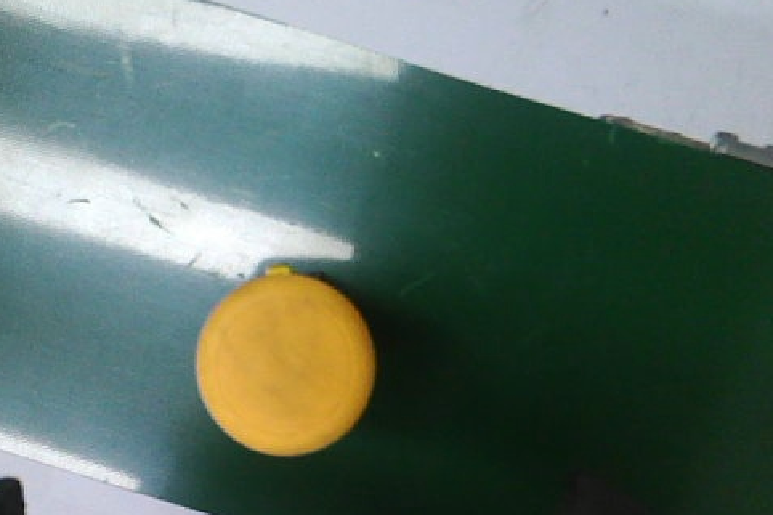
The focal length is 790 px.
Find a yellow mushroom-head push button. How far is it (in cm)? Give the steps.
Position in the image: (286, 364)
Edge pixels: (222, 301), (351, 429)
Apparent size = √((351 - 222)² + (429 - 301)²) = 182 px
True size ≈ 4.0 cm
Depth = focal length × true size / apparent size = 790 × 4.0 / 182 = 17.4 cm
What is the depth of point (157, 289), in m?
0.237
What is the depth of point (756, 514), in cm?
23.3
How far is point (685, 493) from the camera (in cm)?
23.4
